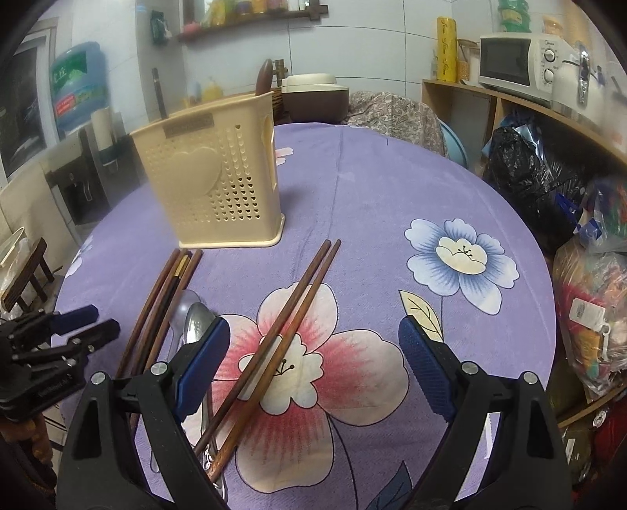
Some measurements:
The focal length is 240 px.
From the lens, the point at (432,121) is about 71.3 cm away.
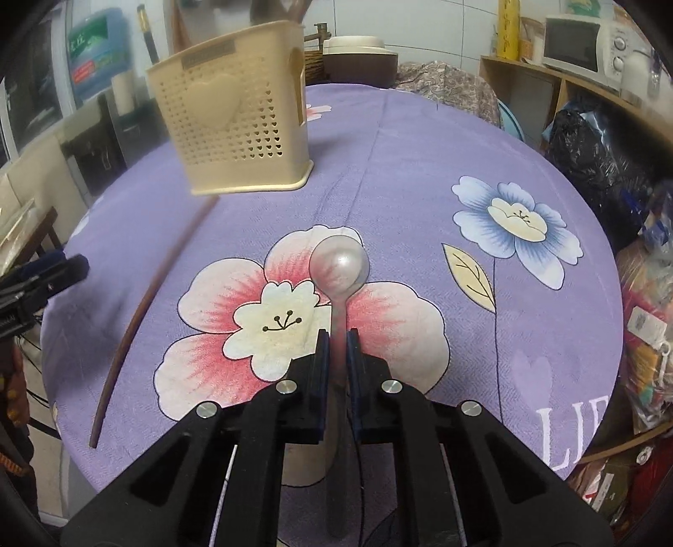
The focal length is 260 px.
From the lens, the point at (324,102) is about 46.4 cm away.
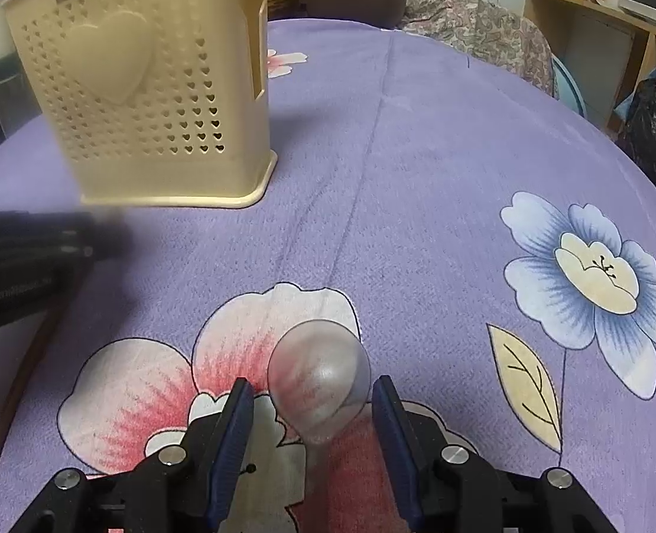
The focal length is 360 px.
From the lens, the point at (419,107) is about 29.7 cm away.
